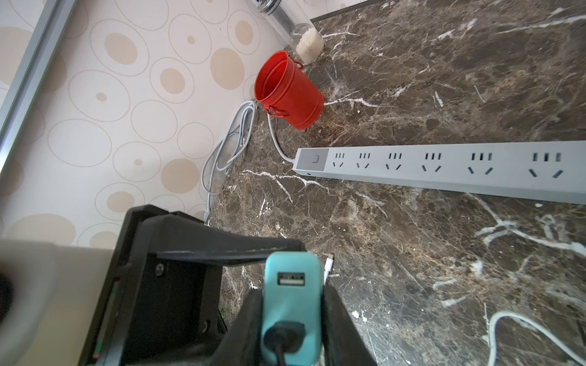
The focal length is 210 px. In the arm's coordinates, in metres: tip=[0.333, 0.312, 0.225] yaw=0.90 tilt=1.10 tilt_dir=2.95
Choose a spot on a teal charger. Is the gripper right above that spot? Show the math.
Teal charger: at (292, 269)
Going straight down, the gripper lands at: (293, 298)
Error right in the picture: about 0.006 m
Error up in the picture: about 0.011 m
Picture right, in the arm's axes = (cos(yaw), sin(yaw)) = (cos(0.90), sin(0.90)) = (0.622, 0.783)
Picture up, in the arm's axes = (-sin(yaw), cos(yaw)) = (-0.783, 0.622)
Move = error right * picture right + error up * picture up = 0.006 * (0.622, 0.783) + 0.011 * (-0.783, 0.622) = (-0.005, 0.012) m
New position = tip + move = (0.333, 0.312) + (-0.005, 0.012) = (0.328, 0.324) m
Distance to move = sqrt((-0.005)^2 + 0.012^2) = 0.013 m
Lined up (within 0.02 m)? 0.013 < 0.02, so yes
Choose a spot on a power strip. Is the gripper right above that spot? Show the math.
Power strip: at (443, 171)
Going straight down, the gripper lands at: (293, 298)
Error right in the picture: about 0.063 m
Error up in the picture: about 0.115 m
Picture right, in the arm's axes = (cos(yaw), sin(yaw)) = (cos(0.90), sin(0.90)) = (0.622, 0.783)
Picture up, in the arm's axes = (-sin(yaw), cos(yaw)) = (-0.783, 0.622)
Move = error right * picture right + error up * picture up = 0.063 * (0.622, 0.783) + 0.115 * (-0.783, 0.622) = (-0.051, 0.121) m
New position = tip + move = (0.333, 0.312) + (-0.051, 0.121) = (0.282, 0.433) m
Distance to move = sqrt((-0.051)^2 + 0.121^2) = 0.131 m
Lined up (within 0.02 m)? 0.131 >= 0.02, so no
